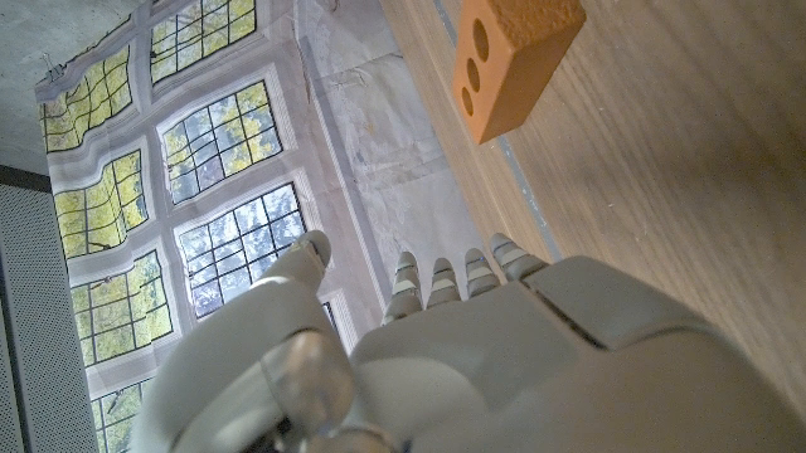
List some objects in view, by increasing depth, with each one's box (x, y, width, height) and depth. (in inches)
orange brick: [452, 0, 134, 143], 5.4 in
window print curtain: [37, 0, 443, 452], 23.8 in

